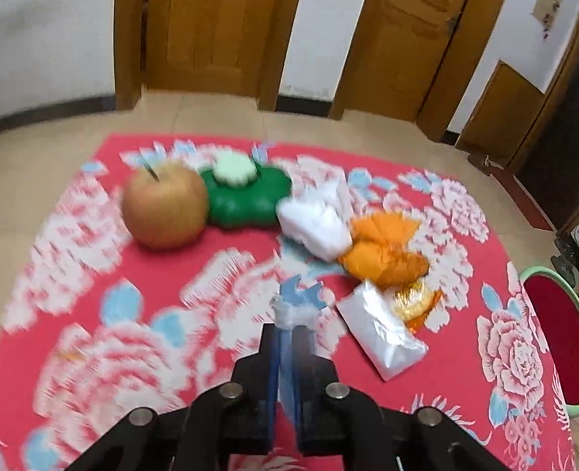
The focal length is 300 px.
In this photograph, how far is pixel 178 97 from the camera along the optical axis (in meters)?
1.679

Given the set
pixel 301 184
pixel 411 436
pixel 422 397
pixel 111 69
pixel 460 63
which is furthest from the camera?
pixel 460 63

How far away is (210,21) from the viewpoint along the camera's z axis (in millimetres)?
1416

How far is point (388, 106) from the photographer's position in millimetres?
2070

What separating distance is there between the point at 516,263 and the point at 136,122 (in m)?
2.237

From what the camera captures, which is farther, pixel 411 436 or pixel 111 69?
pixel 111 69

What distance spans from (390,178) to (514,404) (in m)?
0.314

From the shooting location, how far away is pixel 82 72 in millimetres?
1206

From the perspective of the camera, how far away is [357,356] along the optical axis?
0.196 metres

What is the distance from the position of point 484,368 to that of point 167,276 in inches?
11.24

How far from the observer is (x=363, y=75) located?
1.832 metres

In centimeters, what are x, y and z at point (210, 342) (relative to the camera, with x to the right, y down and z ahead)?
(-5.3, 7.1, 18.3)

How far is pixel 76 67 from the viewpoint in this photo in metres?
1.163

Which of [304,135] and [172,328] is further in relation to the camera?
[304,135]

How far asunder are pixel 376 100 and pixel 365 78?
223 mm

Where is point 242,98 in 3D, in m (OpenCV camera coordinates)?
(-0.310, -0.909, 1.788)

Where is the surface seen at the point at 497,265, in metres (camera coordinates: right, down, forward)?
(0.267, 0.033, 0.308)

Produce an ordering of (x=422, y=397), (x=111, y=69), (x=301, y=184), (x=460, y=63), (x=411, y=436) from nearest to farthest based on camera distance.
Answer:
(x=411, y=436) < (x=422, y=397) < (x=301, y=184) < (x=111, y=69) < (x=460, y=63)

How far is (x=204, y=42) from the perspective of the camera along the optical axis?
1.515 metres

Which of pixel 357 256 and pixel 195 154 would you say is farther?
pixel 195 154

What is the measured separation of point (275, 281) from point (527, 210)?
247.6 cm

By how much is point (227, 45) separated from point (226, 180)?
69.48 inches

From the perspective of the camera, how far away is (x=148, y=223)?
0.193 metres
